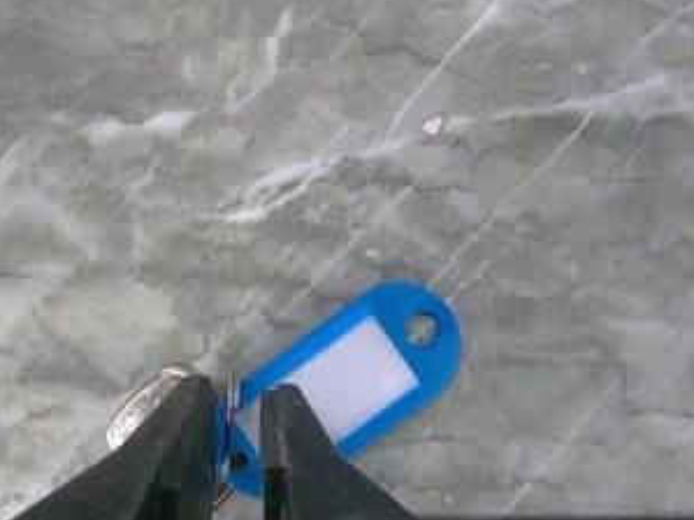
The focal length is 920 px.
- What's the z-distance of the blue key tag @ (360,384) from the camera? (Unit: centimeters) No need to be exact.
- Maybe 16 cm.
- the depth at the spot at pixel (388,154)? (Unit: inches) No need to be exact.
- It's roughly 6 in from the lens.
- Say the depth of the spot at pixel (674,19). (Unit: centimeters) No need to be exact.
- Around 17 cm.
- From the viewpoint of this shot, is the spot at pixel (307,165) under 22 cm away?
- yes
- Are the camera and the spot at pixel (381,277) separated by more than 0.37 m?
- no
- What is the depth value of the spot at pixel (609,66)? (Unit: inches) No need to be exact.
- 6 in or so.
